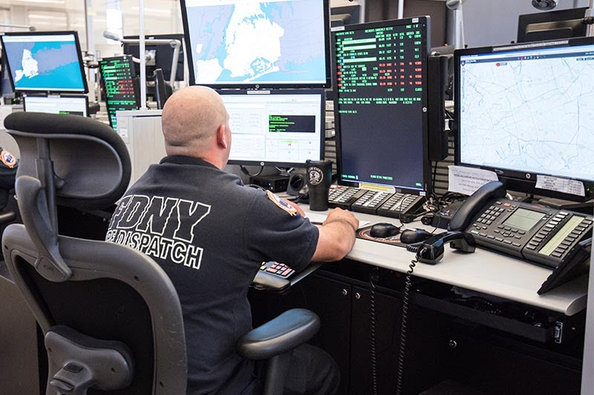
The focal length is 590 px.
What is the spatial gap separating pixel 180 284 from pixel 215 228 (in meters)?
0.13

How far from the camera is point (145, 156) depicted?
89.4 inches

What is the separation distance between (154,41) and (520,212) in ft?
7.82

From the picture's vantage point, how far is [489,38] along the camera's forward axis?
327cm

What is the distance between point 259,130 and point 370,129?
1.44ft

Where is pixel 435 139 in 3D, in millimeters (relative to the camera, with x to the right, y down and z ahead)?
(425, -177, 1810)

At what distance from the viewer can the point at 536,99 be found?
148cm

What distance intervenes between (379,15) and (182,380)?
473cm

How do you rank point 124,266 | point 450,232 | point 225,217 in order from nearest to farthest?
point 124,266
point 225,217
point 450,232

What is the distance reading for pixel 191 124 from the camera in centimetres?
133

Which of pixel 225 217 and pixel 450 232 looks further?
pixel 450 232

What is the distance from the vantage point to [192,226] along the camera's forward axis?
118cm

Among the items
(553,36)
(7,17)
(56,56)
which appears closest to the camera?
(553,36)

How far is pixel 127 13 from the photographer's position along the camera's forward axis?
9.05 metres

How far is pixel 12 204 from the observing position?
2.67m

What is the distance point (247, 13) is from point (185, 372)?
4.79ft

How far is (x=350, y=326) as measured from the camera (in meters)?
1.77

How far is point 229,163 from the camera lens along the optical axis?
2246 mm

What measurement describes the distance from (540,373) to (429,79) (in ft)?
2.90

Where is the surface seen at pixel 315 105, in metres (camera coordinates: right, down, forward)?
(0.06, -0.32, 2.05)

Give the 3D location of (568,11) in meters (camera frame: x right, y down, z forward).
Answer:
(1.14, -0.78, 2.47)

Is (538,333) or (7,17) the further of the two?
(7,17)

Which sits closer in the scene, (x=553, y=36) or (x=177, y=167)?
(x=177, y=167)
